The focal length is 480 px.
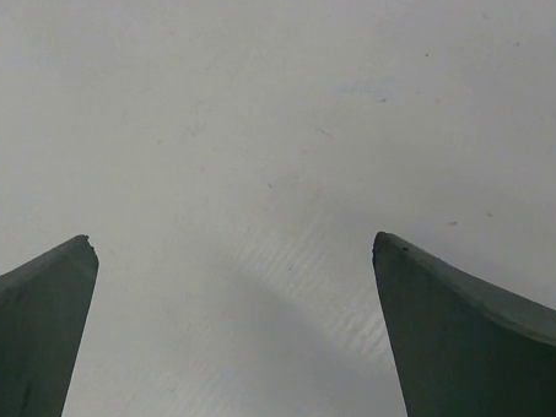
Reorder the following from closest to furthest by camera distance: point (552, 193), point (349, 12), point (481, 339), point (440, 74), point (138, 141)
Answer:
point (481, 339) → point (552, 193) → point (440, 74) → point (349, 12) → point (138, 141)

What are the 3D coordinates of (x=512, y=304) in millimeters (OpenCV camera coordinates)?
(44, 18, 94)

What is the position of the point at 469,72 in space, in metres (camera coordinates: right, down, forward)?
(0.101, -0.072, 0.260)

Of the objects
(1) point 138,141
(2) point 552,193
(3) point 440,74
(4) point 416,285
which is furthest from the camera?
(1) point 138,141

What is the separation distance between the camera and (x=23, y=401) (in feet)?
0.32

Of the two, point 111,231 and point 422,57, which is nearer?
point 422,57

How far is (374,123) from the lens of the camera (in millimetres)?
268

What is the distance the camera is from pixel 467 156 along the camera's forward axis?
24.9 centimetres

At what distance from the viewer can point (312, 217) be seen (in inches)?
10.43

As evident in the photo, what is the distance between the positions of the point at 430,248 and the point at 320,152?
7.8cm

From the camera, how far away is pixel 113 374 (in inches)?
10.89

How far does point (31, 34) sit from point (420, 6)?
1.013 ft

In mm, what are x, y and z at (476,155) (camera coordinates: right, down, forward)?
(100, -27, 248)

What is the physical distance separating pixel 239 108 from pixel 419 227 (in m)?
0.13

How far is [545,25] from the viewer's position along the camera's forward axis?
254 millimetres

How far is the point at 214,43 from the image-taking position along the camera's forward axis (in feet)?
1.04

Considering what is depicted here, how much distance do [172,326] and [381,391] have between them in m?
0.12

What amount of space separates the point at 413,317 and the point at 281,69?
0.691 feet

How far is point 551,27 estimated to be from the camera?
0.25 m

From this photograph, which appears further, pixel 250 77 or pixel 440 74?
pixel 250 77

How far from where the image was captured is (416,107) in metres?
0.26

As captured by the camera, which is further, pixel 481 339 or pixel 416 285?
pixel 416 285

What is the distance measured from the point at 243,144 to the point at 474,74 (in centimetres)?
13.3
